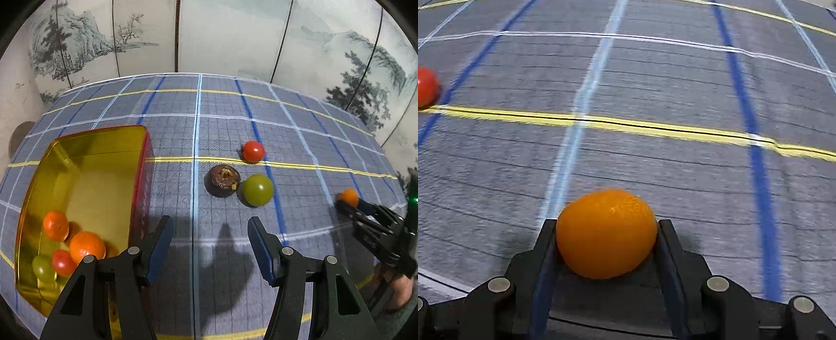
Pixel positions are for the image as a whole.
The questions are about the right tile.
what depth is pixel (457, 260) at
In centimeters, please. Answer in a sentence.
The distance from the camera to pixel (457, 260) is 11.8cm.

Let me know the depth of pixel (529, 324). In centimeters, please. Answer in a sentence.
The camera is separated from pixel (529, 324) by 6.6cm.

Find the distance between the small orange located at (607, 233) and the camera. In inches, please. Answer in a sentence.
Relative to the camera, the small orange located at (607, 233) sits at a depth of 3.9in.

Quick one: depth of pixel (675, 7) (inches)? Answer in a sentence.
The depth of pixel (675, 7) is 10.9in.

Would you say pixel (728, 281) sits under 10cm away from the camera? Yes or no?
yes

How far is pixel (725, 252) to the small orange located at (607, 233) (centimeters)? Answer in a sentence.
In the real scene, pixel (725, 252) and the small orange located at (607, 233) are separated by 6.0cm, point to point.

